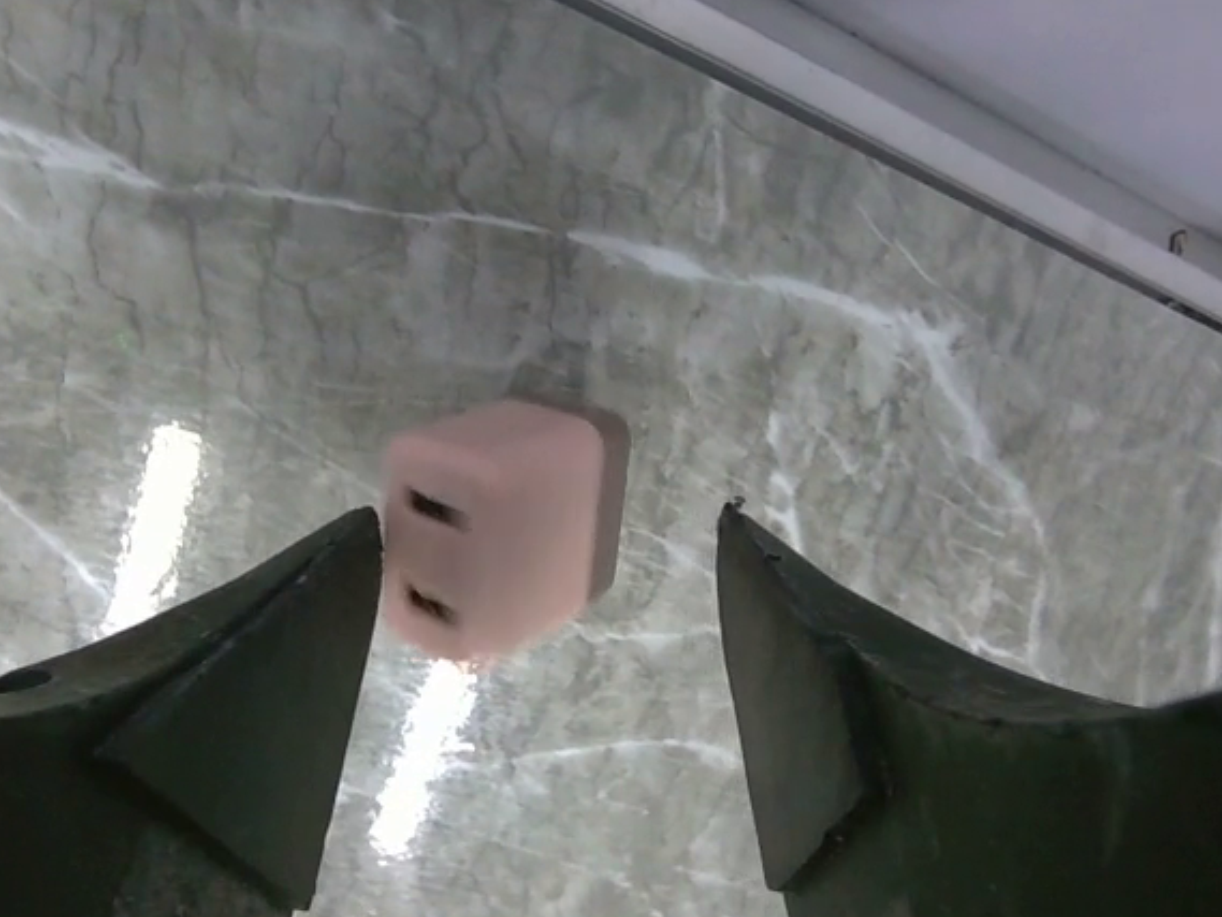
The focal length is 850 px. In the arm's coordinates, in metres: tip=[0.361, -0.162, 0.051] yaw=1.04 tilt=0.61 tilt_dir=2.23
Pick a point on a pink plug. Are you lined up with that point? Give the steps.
Pink plug: pixel (503, 507)
Going straight down, the gripper lands at: (538, 519)
Offset right in the image: about -0.007 m
Offset up in the image: about 0.005 m
Image right, in the arm's axes = (cos(yaw), sin(yaw)) = (cos(1.04), sin(1.04)) = (0.506, 0.862)
Image up, in the arm's axes = (-sin(yaw), cos(yaw)) = (-0.862, 0.506)
Move = offset right * image right + offset up * image up = -0.007 * (0.506, 0.862) + 0.005 * (-0.862, 0.506) = (-0.008, -0.004) m
New position = tip + move = (0.361, -0.162) + (-0.008, -0.004) = (0.353, -0.166) m
Distance to move = sqrt((-0.008)^2 + (-0.004)^2) = 0.009 m
Lined up (within 0.02 m)? 0.009 < 0.02, so yes
